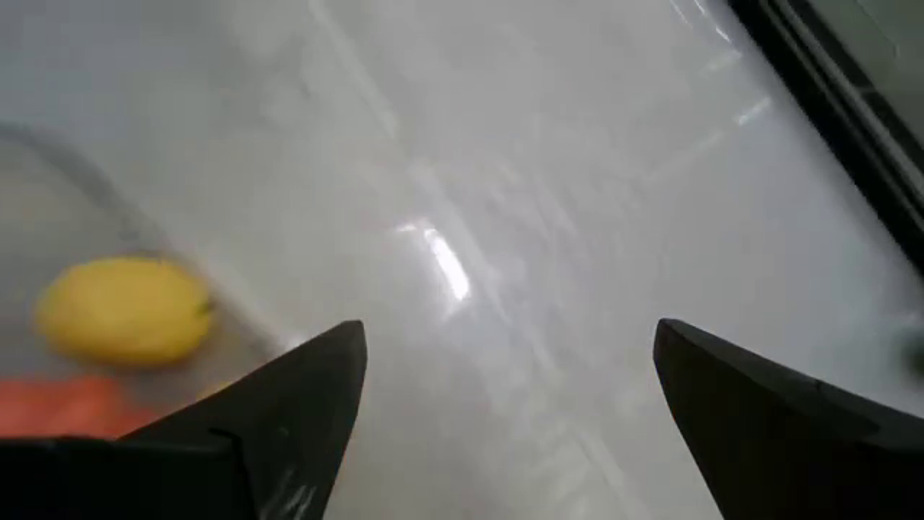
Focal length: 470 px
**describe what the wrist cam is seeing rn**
A blurry view of a shiny whitish surface between two dark gripper fingers, with a yellow lemon-like object and something red at the left and a black-edged strip at the top right.

**I need to center on the lemon seen at (124, 306). Shift left or right?**
Left

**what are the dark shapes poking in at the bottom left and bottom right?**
They're the gripper's two black fingers.

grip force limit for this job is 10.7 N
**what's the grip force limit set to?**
10.7 N

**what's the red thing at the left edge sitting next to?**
It's next to a yellow, lemon-like object.

**tcp to the lemon seen at (124, 306) along the approach axis, how far
Report lengths in centimetres.**
8.4 cm

